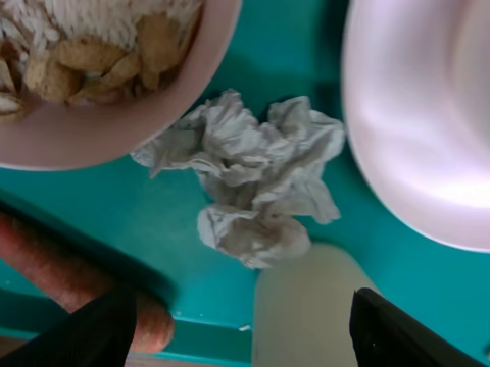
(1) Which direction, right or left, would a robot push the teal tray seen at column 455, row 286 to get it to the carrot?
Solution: left
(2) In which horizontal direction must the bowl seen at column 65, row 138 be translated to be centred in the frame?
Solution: right
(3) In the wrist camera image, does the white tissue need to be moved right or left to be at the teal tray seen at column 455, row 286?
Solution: right
